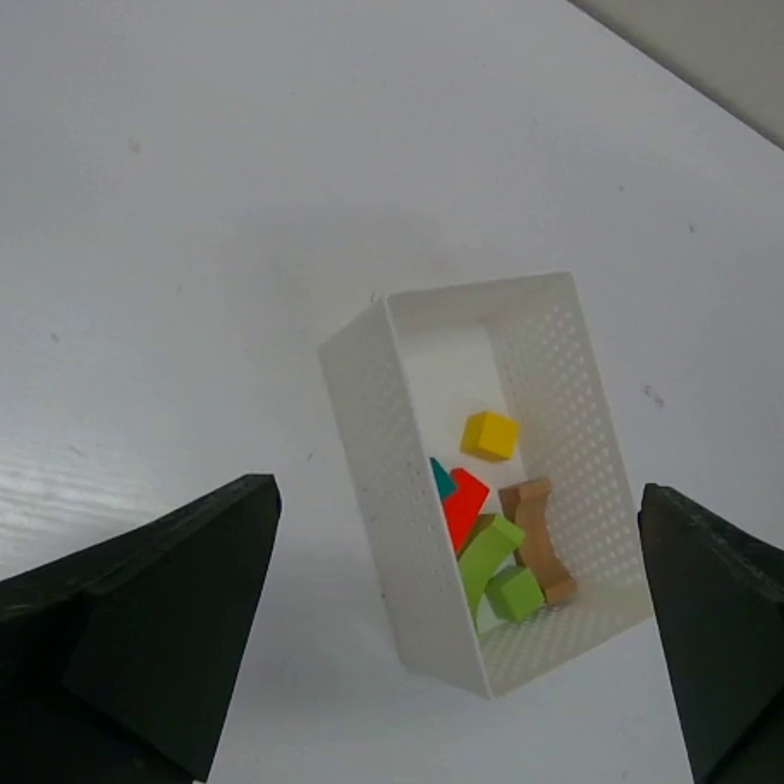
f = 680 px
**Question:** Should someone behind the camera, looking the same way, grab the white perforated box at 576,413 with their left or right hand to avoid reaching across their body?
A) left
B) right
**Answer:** B) right

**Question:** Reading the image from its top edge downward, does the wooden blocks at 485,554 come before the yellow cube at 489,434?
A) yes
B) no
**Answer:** B) no

